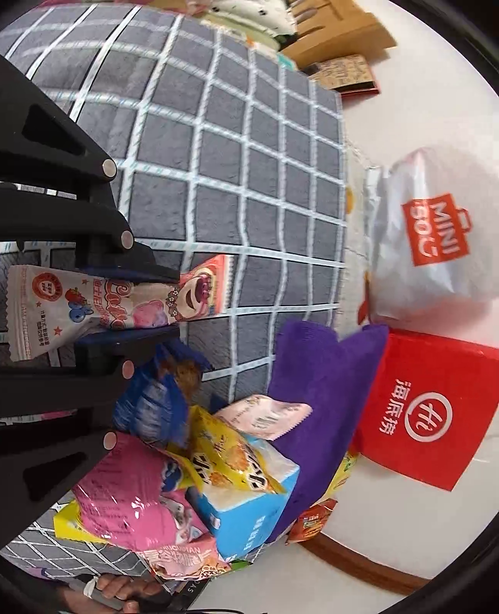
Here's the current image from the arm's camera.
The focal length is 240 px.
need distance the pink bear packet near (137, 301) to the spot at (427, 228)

33.0 centimeters

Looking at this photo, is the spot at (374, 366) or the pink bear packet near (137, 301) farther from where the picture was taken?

the spot at (374, 366)

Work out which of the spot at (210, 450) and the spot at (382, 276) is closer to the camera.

the spot at (210, 450)

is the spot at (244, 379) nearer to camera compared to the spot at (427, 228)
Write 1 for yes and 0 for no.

1

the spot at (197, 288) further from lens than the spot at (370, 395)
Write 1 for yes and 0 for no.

0

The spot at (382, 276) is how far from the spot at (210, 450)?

30.7 centimeters

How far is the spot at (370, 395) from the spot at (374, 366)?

5.9 centimeters

